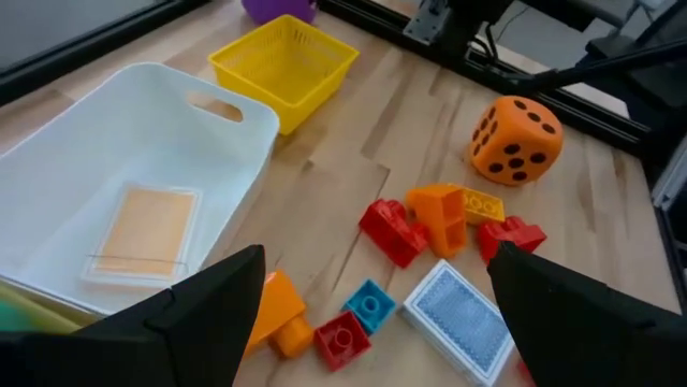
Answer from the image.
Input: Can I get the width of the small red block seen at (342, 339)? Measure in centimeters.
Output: Approx. 3.9 centimeters
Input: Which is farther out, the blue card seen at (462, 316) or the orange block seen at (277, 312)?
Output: The blue card
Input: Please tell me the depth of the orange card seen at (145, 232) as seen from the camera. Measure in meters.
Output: Approx. 0.267 meters
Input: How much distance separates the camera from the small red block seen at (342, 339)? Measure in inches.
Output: Approx. 10.4 inches
